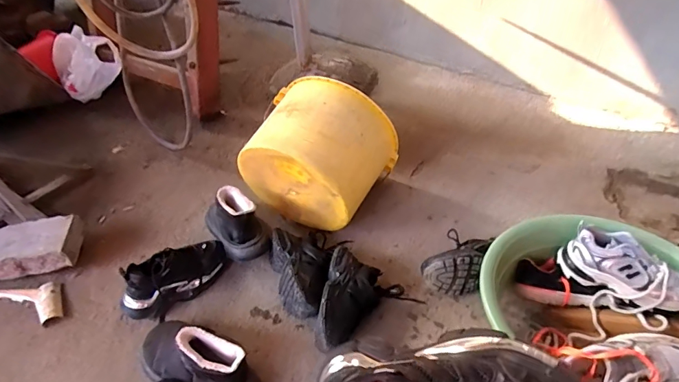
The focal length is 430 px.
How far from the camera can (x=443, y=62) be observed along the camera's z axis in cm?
170.0

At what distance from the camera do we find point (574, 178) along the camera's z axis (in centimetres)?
127.7

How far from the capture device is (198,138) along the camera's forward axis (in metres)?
1.462

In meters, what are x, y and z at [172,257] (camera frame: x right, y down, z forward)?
(-0.380, 0.151, 0.985)

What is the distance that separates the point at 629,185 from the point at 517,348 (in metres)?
1.147

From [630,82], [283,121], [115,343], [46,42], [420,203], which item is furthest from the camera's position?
[46,42]

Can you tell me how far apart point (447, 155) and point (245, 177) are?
2.184 feet

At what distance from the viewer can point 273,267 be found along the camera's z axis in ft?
3.429

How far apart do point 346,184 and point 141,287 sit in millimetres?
512

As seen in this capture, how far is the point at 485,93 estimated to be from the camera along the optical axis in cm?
159.5

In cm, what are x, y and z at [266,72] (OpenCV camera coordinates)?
(-30.1, -49.2, 179.2)

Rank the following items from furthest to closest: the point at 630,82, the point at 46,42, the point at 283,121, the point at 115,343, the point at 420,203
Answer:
1. the point at 46,42
2. the point at 630,82
3. the point at 420,203
4. the point at 283,121
5. the point at 115,343

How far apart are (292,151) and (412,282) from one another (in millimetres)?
420

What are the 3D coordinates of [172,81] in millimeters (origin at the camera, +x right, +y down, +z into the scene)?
(-634, -416, 1636)

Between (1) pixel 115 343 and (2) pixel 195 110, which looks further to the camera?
(2) pixel 195 110

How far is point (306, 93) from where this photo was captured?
1136 millimetres

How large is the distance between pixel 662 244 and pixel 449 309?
1.436 ft

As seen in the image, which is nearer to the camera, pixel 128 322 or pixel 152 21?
pixel 128 322

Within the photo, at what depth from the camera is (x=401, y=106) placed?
1613 millimetres

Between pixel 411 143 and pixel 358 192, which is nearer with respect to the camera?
pixel 358 192

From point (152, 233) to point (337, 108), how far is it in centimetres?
60.9

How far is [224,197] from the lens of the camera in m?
1.044

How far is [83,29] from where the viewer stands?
159.0 cm
